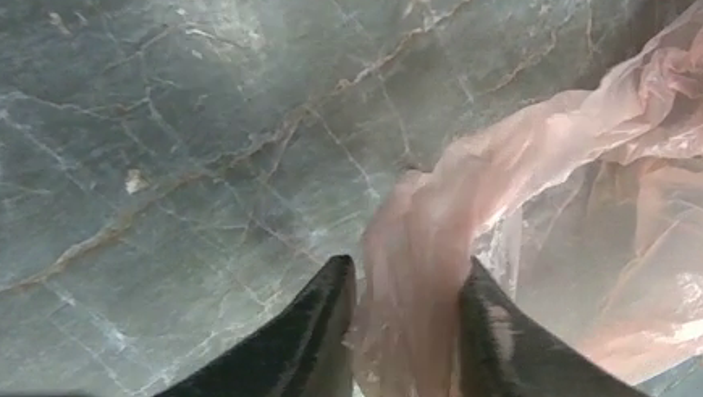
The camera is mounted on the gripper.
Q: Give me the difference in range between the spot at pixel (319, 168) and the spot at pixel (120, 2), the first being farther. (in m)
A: The spot at pixel (319, 168) is more remote from the camera than the spot at pixel (120, 2) by 0.034 m.
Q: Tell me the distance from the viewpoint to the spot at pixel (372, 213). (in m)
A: From the viewpoint of this photo, the spot at pixel (372, 213) is 0.169 m away.
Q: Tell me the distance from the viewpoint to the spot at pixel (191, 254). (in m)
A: The spot at pixel (191, 254) appears at a camera distance of 0.151 m.
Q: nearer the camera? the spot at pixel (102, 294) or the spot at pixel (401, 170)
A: Of the spot at pixel (401, 170) and the spot at pixel (102, 294), the one nearer the lens is the spot at pixel (102, 294).
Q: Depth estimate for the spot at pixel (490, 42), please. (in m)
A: In camera coordinates, the spot at pixel (490, 42) has a depth of 0.164 m.
